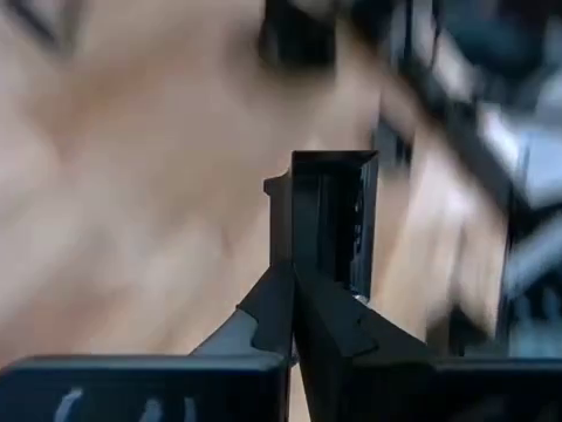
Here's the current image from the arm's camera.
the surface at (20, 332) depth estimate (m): 0.18
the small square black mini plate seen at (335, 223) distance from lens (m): 0.14
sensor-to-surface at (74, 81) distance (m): 0.24
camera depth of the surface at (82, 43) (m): 0.25
